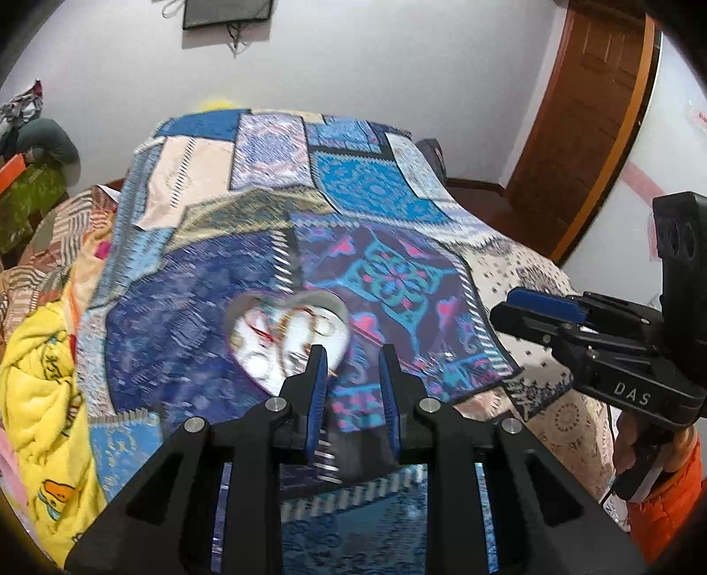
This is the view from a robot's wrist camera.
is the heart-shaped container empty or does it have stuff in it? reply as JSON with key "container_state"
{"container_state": "has items in it"}
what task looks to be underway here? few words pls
sorting or picking up small jewellery
How far does the camera sit from the spot at pixel (522,158)? Use a full sentence.
The camera sees the spot at pixel (522,158) at a depth of 1648 mm.
Which object has the greater depth, the spot at pixel (230,361) or the spot at pixel (496,147)? Use a full sentence.
Between the spot at pixel (230,361) and the spot at pixel (496,147), the more distant from the lens is the spot at pixel (496,147).
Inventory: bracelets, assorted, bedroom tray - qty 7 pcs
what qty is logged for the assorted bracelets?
7 pcs
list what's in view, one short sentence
There's a bed with a patchwork cover, a heart-shaped container of small trinkets, a yellow cloth, a brown door, a wall-mounted screen and two black grippers, one held by a person in an orange sleeve.
Find the depth of the patchwork bedspread @ (397,274). Use a full sentence.
The distance from the camera to the patchwork bedspread @ (397,274) is 281 mm.
quick q: the spot at pixel (142,354) farther from cam than the spot at pixel (157,424)?
Yes.
